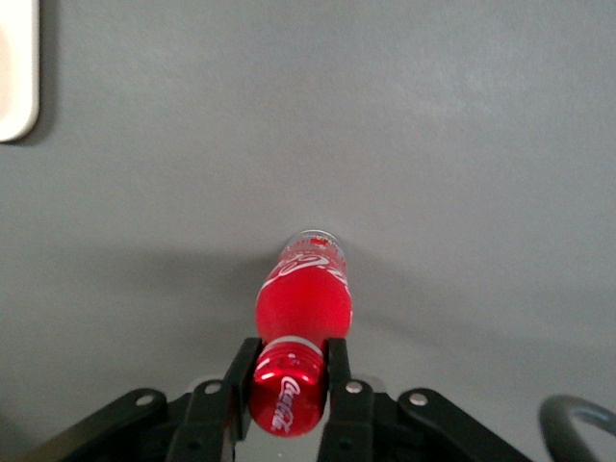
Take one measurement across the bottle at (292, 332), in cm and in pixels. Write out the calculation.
Actual size ≈ 3.9 cm
Edge pixels: (258, 330), (344, 336)
Size in pixels = sqrt((344 - 258)^2 + (336 - 330)^2) = 86 px
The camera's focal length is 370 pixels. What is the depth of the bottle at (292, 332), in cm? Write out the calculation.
Depth = focal length * actual size / size in pixels = 370 * 3.9 / 86 = 16.8 cm
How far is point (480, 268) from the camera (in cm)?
29.5
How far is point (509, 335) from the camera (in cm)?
30.3
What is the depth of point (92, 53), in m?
0.29
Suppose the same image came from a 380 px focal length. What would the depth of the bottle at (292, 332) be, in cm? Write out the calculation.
Depth = focal length * actual size / size in pixels = 380 * 3.9 / 86 = 17.2 cm
